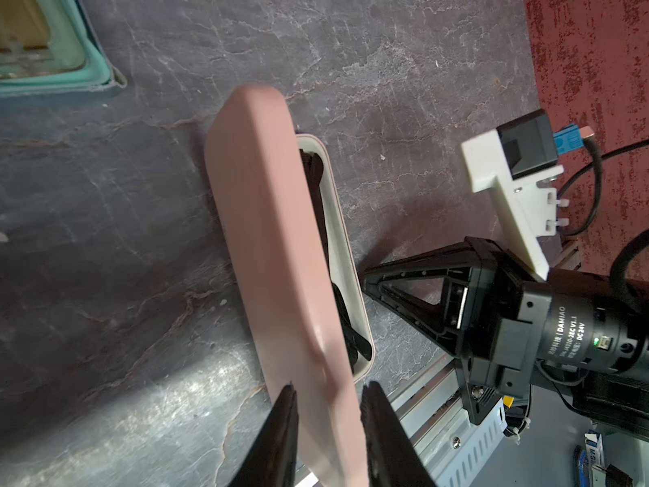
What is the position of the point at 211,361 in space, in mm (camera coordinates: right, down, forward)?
(-65, 63, 159)

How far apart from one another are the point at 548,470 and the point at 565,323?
386 millimetres

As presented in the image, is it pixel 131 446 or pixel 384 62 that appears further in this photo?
pixel 384 62

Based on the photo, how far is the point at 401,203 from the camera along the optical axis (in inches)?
9.85

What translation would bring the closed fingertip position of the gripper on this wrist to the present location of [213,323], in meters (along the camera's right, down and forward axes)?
(-0.067, -0.007, 0.065)

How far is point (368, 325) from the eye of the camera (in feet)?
0.69

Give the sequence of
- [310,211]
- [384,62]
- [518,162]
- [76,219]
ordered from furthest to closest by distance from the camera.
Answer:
1. [384,62]
2. [518,162]
3. [76,219]
4. [310,211]

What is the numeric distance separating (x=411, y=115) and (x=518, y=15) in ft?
1.11

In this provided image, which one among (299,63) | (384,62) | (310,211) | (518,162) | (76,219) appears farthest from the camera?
(384,62)

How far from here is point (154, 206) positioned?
14.8cm

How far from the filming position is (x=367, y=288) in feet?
0.69

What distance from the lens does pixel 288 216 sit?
0.10m

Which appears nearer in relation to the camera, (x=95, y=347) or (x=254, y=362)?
(x=95, y=347)

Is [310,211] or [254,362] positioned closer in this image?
[310,211]

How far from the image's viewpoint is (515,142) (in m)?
0.15

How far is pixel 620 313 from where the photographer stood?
0.15m

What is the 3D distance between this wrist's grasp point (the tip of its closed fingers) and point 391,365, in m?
0.15

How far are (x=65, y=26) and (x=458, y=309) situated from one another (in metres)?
0.24

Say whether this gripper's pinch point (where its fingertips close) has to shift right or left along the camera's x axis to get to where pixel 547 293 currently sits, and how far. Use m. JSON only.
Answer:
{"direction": "right", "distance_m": 0.114}

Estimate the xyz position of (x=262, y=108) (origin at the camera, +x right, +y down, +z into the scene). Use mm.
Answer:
(-23, -46, 100)

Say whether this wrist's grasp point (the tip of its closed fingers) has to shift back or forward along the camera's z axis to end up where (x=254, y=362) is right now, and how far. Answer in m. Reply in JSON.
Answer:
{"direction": "forward", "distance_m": 0.076}

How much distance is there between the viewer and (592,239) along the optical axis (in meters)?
0.48

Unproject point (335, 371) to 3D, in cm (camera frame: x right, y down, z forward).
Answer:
(0.4, 4.7, 10.7)

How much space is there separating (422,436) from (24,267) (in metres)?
0.30

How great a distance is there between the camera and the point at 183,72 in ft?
0.52

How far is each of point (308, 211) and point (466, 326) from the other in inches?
5.11

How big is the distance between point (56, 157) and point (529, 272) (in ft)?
0.81
